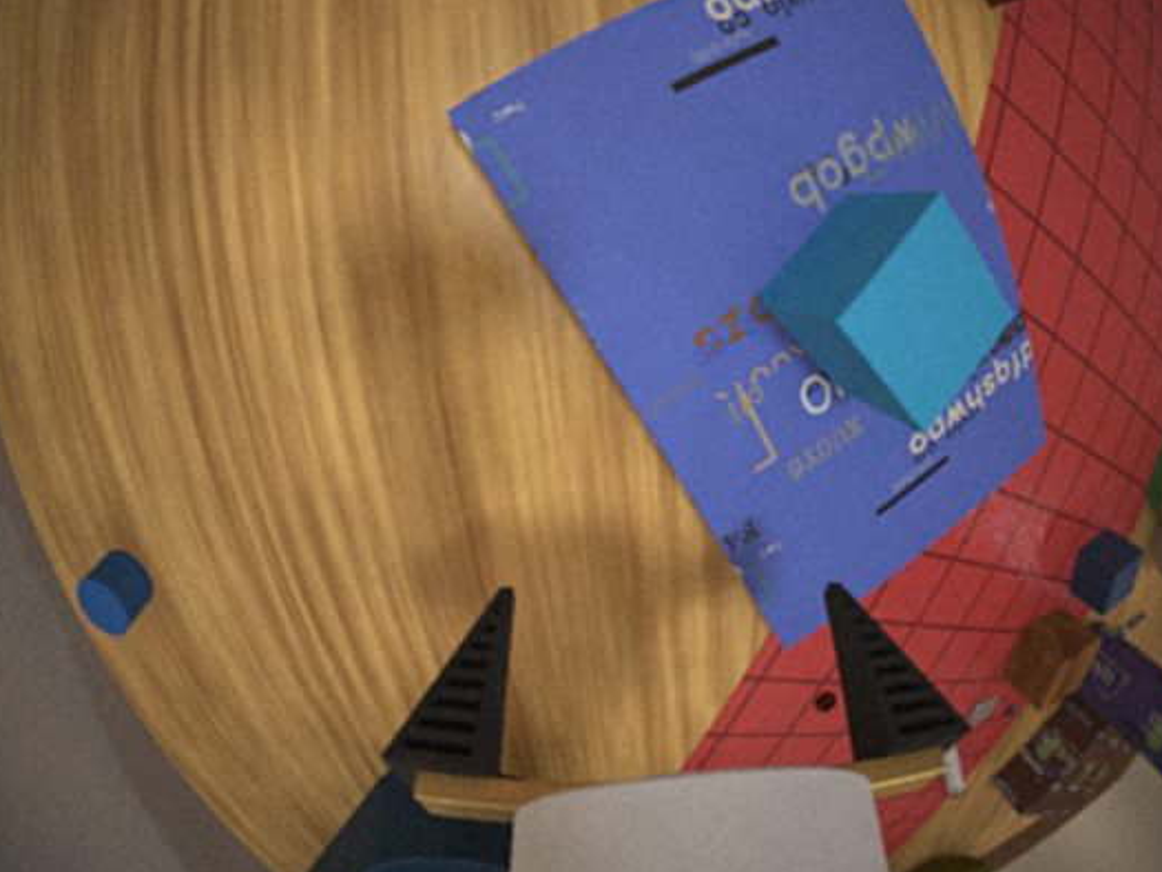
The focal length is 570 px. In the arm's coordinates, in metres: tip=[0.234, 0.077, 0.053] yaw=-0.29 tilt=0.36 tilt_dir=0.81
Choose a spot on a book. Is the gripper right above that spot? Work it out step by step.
Book: at (704, 213)
Where the gripper would land: (625, 489)
Error right in the picture ≈ 0.016 m
Error up in the picture ≈ 0.085 m
Picture right, in the arm's axes = (cos(yaw), sin(yaw)) = (cos(-0.29), sin(-0.29)) = (0.958, -0.286)
Picture up, in the arm's axes = (-sin(yaw), cos(yaw)) = (0.286, 0.958)
Move = error right × picture right + error up × picture up = 0.016 × (0.958, -0.286) + 0.085 × (0.286, 0.958) = (0.040, 0.077) m
New position = tip + move = (0.234, 0.077) + (0.040, 0.077) = (0.274, 0.154) m
Distance to move = √(0.040² + 0.077²) = 0.087 m
Lined up (within 0.02 m)? 0.087 ≥ 0.02, so no
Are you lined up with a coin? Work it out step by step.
Coin: at (981, 711)
Where the gripper would land: (625, 489)
Error right in the picture ≈ 0.244 m
Error up in the picture ≈ -0.188 m
Picture right, in the arm's axes = (cos(yaw), sin(yaw)) = (cos(-0.29), sin(-0.29)) = (0.958, -0.286)
Picture up, in the arm's axes = (-sin(yaw), cos(yaw)) = (0.286, 0.958)
Move = error right × picture right + error up × picture up = 0.244 × (0.958, -0.286) + (-0.188) × (0.286, 0.958) = (0.180, -0.250) m
New position = tip + move = (0.234, 0.077) + (0.180, -0.250) = (0.414, -0.173) m
Distance to move = √(0.180² + (-0.250)²) = 0.308 m
Lined up (within 0.02 m)? 0.308 ≥ 0.02, so no
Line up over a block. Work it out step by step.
Block: at (890, 302)
Where the gripper would land: (625, 489)
Error right in the picture ≈ 0.047 m
Error up in the picture ≈ 0.068 m
Picture right, in the arm's axes = (cos(yaw), sin(yaw)) = (cos(-0.29), sin(-0.29)) = (0.958, -0.286)
Picture up, in the arm's axes = (-sin(yaw), cos(yaw)) = (0.286, 0.958)
Move = error right × picture right + error up × picture up = 0.047 × (0.958, -0.286) + 0.068 × (0.286, 0.958) = (0.064, 0.052) m
New position = tip + move = (0.234, 0.077) + (0.064, 0.052) = (0.298, 0.129) m
Distance to move = √(0.064² + 0.052²) = 0.082 m
Lined up before moving (within 0.02 m)? 0.082 ≥ 0.02, so no
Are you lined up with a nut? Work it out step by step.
Nut: at (826, 702)
Where the gripper would land: (625, 489)
Error right in the picture ≈ 0.103 m
Error up in the picture ≈ -0.125 m
Picture right, in the arm's axes = (cos(yaw), sin(yaw)) = (cos(-0.29), sin(-0.29)) = (0.958, -0.286)
Picture up, in the arm's axes = (-sin(yaw), cos(yaw)) = (0.286, 0.958)
Move = error right × picture right + error up × picture up = 0.103 × (0.958, -0.286) + (-0.125) × (0.286, 0.958) = (0.063, -0.149) m
New position = tip + move = (0.234, 0.077) + (0.063, -0.149) = (0.297, -0.072) m
Distance to move = √(0.063² + (-0.149)²) = 0.162 m
Lined up (within 0.02 m)? 0.162 ≥ 0.02, so no
